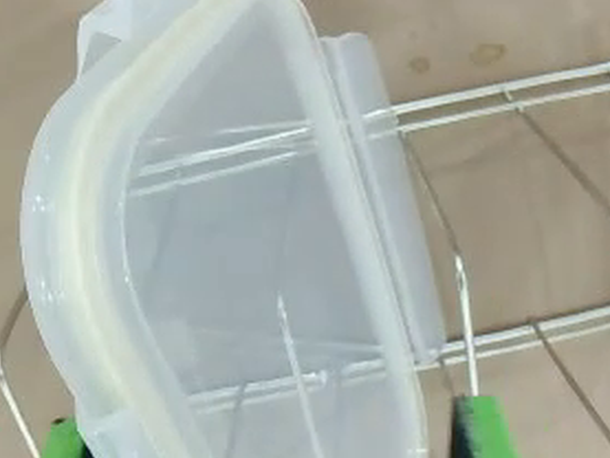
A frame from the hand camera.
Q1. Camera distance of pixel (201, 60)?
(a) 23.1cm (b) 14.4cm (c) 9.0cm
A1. (b)

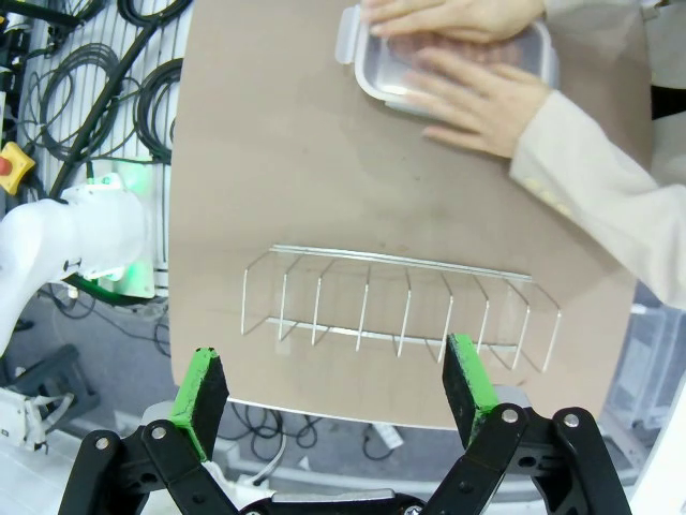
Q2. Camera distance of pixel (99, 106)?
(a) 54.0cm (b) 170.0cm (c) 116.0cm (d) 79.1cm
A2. (a)

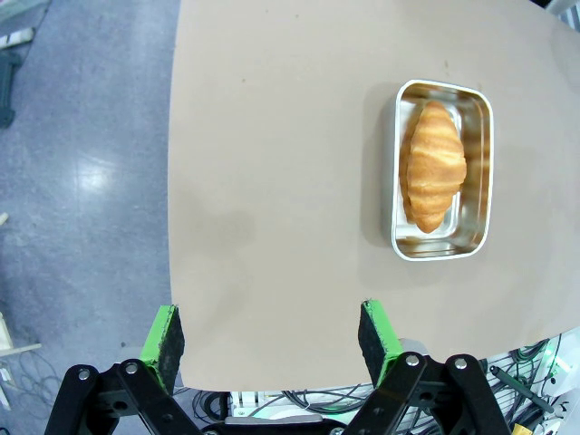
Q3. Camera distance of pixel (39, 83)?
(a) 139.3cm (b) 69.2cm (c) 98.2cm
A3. (c)

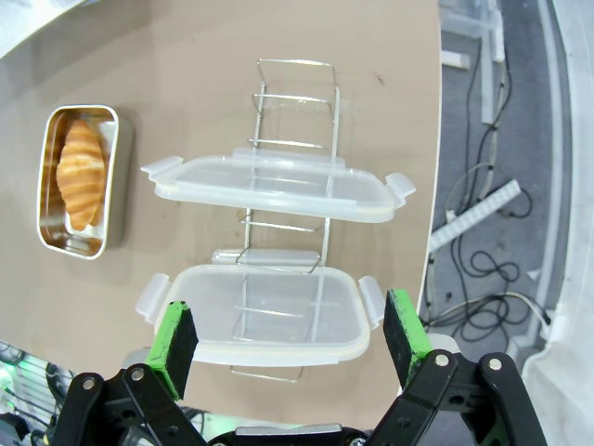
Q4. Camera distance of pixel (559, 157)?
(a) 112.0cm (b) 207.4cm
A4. (a)

